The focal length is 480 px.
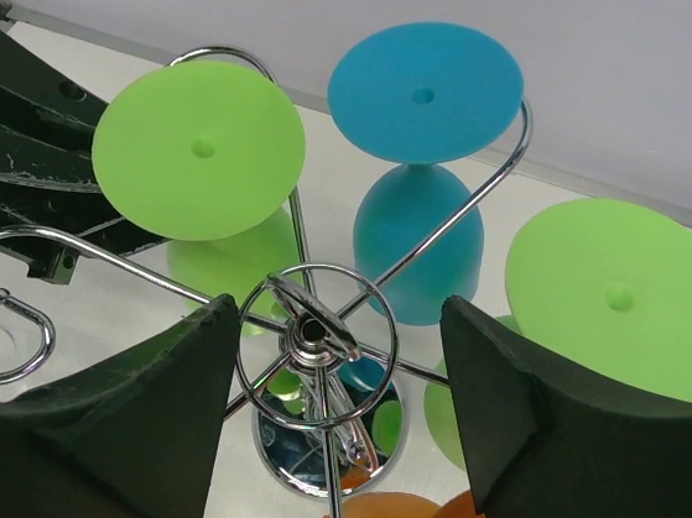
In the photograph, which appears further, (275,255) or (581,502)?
(275,255)

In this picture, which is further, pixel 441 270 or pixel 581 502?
pixel 441 270

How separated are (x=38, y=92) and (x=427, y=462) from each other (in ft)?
1.363

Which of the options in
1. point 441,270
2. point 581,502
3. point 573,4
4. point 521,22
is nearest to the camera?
point 581,502

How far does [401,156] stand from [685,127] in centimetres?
44.6

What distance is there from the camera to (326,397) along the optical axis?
0.158 meters

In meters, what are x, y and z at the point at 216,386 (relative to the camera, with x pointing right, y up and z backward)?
(-0.033, -0.032, -0.123)

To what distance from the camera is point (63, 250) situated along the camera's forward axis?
0.689 feet

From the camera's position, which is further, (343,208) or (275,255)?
(343,208)

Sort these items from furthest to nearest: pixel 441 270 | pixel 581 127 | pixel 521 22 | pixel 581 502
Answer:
pixel 581 127 → pixel 521 22 → pixel 441 270 → pixel 581 502

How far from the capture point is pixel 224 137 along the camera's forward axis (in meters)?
0.176

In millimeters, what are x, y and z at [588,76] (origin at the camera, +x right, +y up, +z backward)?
(235, 177, -459)

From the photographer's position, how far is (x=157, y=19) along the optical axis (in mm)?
596

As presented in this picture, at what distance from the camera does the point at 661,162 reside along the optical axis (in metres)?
0.522

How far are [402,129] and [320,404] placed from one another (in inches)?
4.10

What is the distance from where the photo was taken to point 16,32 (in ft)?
2.119

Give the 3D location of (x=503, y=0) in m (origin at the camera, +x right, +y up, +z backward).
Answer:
(0.140, 0.231, -0.422)

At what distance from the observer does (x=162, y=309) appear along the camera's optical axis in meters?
0.498

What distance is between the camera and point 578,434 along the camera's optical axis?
6.4 cm

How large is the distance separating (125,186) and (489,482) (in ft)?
0.472

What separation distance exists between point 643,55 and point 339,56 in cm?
30.4

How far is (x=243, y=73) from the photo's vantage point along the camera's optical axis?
0.185 metres

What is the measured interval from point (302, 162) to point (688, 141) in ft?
1.602
